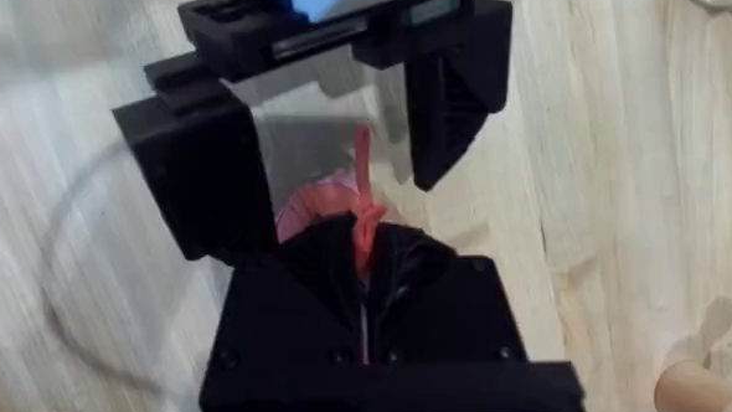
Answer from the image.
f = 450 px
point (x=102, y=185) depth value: 271 mm
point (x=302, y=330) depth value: 137 mm
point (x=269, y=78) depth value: 286 mm
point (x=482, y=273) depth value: 162 mm
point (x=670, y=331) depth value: 419 mm
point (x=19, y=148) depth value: 257 mm
